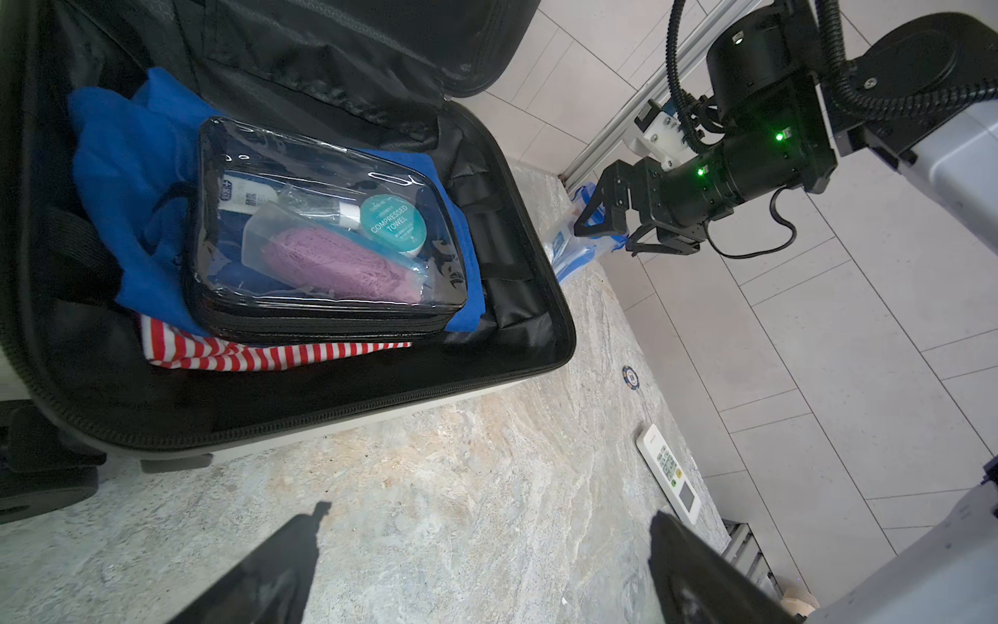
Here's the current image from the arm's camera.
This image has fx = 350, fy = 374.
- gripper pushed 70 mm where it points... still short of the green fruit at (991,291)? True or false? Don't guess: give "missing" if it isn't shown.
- missing
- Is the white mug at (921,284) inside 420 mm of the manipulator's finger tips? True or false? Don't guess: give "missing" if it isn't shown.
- missing
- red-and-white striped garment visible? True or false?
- True
